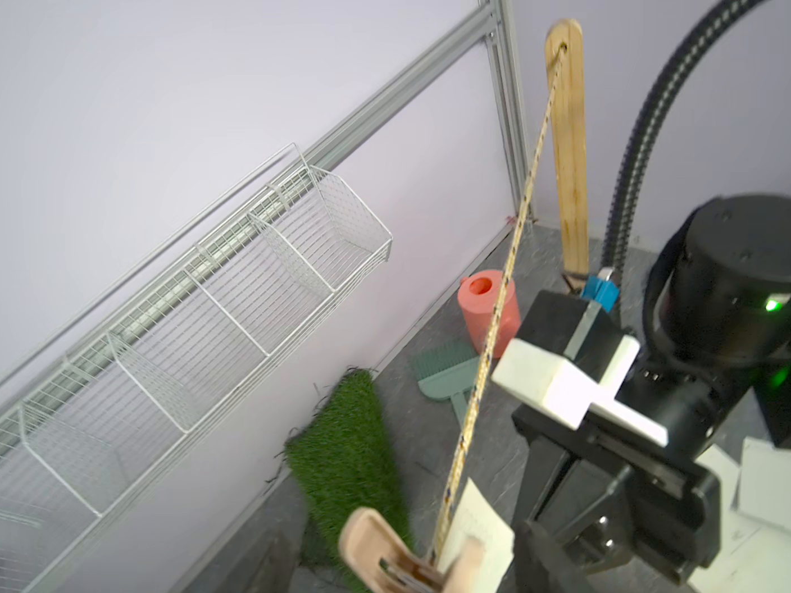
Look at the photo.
- gripper aim correction toward the wooden post: 131 mm right, 146 mm up.
- approach-axis distance from the fingertips to the wooden post: 289 mm.
